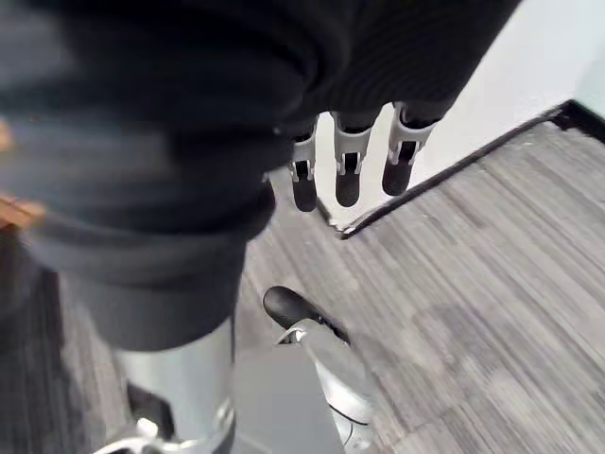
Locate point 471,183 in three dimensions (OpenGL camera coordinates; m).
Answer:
(0.421, 0.132, -0.689)

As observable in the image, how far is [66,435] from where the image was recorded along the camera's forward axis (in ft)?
2.112

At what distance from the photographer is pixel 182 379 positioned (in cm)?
8.7

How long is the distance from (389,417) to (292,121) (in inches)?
23.97

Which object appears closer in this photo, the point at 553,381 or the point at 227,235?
the point at 227,235

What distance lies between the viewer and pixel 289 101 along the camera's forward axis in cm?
6.1

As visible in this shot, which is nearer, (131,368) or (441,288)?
(131,368)

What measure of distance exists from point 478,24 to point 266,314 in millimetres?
619

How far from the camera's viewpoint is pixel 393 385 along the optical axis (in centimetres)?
56.0

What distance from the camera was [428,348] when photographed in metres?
0.572

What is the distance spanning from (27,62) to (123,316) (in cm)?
5.1

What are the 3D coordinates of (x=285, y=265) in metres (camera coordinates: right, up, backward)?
(-0.008, -0.056, -0.695)

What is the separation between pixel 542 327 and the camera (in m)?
0.550

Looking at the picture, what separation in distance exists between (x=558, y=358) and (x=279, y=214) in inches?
24.56

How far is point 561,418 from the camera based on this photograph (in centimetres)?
49.2

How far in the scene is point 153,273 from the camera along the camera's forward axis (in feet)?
0.206

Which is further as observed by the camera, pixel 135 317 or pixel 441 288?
pixel 441 288

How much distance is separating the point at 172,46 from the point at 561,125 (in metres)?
0.951

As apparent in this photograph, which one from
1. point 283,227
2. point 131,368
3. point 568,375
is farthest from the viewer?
point 283,227

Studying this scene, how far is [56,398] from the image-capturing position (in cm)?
69.6

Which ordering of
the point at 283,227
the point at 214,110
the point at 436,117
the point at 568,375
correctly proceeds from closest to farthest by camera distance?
the point at 214,110, the point at 436,117, the point at 568,375, the point at 283,227

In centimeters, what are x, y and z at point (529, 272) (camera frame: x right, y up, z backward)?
(47.6, -6.2, -59.0)

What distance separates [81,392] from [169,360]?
806 mm
